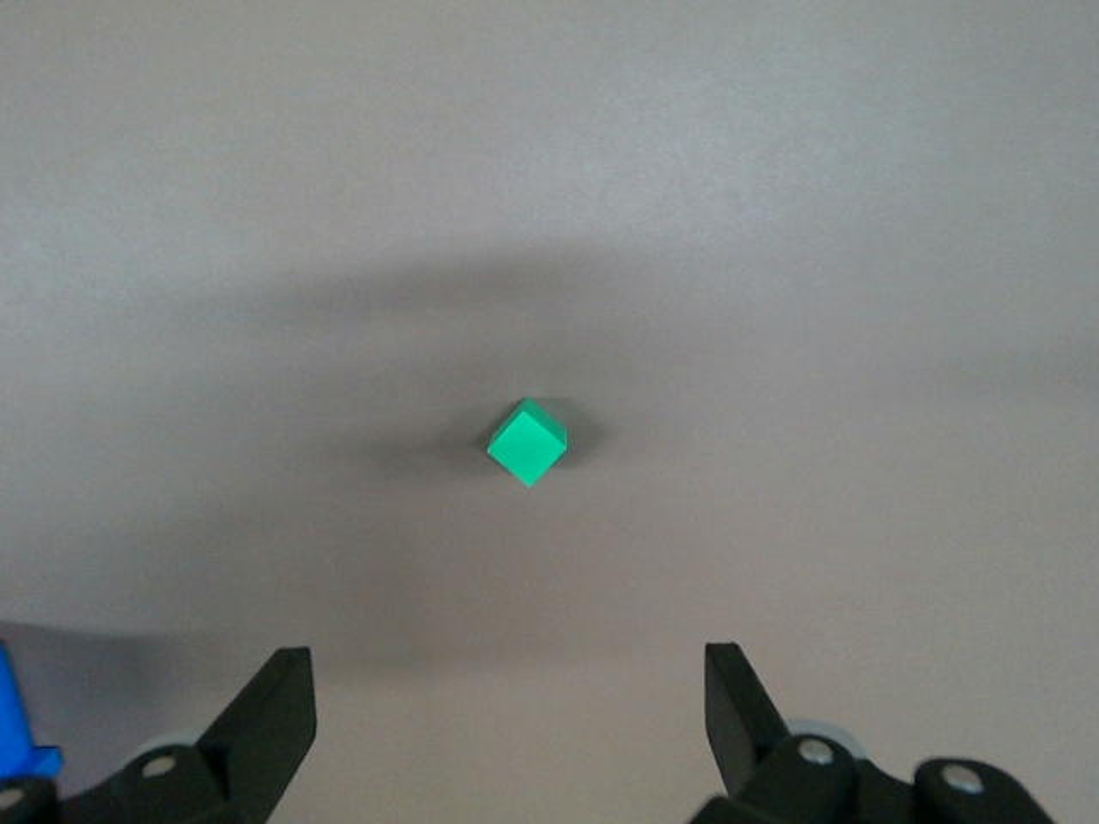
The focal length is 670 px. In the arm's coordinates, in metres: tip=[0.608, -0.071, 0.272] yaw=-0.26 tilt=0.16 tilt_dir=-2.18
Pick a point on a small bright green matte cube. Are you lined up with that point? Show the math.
Small bright green matte cube: pixel (528, 442)
Where the gripper would land: (555, 397)
Gap right in the image ≈ -0.015 m
Gap up in the image ≈ -0.020 m
Image right, in the arm's axes = (cos(yaw), sin(yaw)) = (cos(-0.26), sin(-0.26)) = (0.966, -0.257)
Image up, in the arm's axes = (-sin(yaw), cos(yaw)) = (0.257, 0.966)
Move = gap right × image right + gap up × image up = -0.015 × (0.966, -0.257) + (-0.020) × (0.257, 0.966) = (-0.020, -0.015) m
Target = tip + move = (0.608, -0.071) + (-0.020, -0.015) = (0.588, -0.086) m
Length of the move = √((-0.020)² + (-0.015)²) = 0.025 m
Lined up (within 0.02 m)? 0.025 ≥ 0.02, so no
